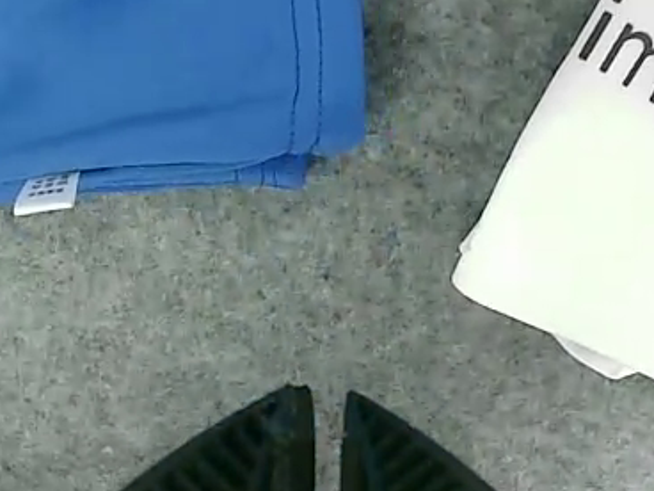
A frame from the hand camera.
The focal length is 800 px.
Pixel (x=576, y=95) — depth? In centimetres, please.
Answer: 19.7 cm
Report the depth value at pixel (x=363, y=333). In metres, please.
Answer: 0.240 m
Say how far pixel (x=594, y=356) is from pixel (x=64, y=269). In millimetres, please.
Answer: 153 mm
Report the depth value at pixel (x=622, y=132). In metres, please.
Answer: 0.199 m
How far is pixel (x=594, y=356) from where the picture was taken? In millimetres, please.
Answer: 219 mm
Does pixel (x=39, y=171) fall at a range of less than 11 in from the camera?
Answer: yes
